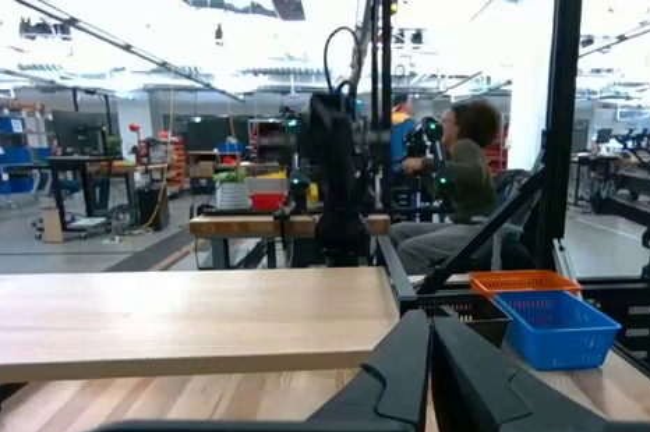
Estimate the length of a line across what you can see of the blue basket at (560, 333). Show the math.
True size ≈ 12.8 cm
Opposite edges: (508, 330), (618, 330)
Size in pixels = 618 - 508 = 110 px
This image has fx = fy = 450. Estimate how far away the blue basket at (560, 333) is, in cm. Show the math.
Distance = focal length · true size / size in pixels = 450 · 12.8 / 110 = 52.4 cm
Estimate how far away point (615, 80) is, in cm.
435.8
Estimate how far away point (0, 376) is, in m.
0.25
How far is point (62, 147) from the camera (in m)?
4.28
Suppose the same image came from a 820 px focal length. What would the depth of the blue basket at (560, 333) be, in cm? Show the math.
Distance = focal length · true size / size in pixels = 820 · 12.8 / 110 = 95.4 cm
